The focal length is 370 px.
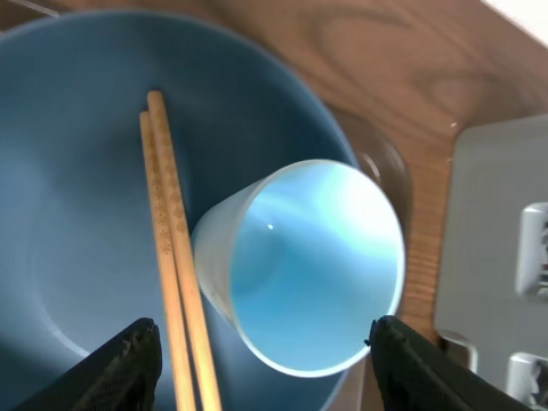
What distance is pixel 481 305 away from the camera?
259mm

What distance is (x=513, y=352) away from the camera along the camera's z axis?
0.775 feet

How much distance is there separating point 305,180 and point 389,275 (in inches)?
2.02

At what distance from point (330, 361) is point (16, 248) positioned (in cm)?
14.0

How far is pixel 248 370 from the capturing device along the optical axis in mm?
193

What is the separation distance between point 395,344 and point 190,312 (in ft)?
0.338

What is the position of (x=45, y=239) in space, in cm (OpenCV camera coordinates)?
(-10.4, 1.5, 16.4)

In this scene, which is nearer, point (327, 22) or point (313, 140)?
point (313, 140)

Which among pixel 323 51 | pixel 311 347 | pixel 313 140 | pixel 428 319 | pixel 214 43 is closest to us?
pixel 311 347

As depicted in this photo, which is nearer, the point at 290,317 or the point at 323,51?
the point at 290,317

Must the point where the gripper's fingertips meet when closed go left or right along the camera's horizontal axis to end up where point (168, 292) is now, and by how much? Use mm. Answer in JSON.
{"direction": "left", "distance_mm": 42}

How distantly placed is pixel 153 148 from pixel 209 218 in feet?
0.147

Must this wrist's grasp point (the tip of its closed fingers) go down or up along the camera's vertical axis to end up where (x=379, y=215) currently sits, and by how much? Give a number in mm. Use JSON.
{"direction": "up", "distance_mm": 30}

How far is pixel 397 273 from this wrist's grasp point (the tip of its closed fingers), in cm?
7.6

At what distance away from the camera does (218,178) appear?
7.98 inches

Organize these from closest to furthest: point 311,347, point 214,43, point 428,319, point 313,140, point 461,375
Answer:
point 461,375 < point 311,347 < point 214,43 < point 313,140 < point 428,319

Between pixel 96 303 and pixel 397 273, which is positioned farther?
pixel 96 303

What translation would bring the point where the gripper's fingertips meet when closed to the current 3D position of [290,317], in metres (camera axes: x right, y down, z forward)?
(0.011, 0.019, 0.078)

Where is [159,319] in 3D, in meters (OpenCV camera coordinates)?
(-0.058, 0.058, 0.186)

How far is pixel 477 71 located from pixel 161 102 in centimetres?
28.6

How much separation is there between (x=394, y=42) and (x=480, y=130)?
0.099m

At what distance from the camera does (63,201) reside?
0.551 feet

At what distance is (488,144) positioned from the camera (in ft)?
0.941

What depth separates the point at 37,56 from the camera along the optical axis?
0.449 ft

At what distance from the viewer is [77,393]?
5.9cm

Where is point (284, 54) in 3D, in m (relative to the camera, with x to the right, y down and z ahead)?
(0.007, -0.097, 0.237)

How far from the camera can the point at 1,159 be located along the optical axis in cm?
14.9
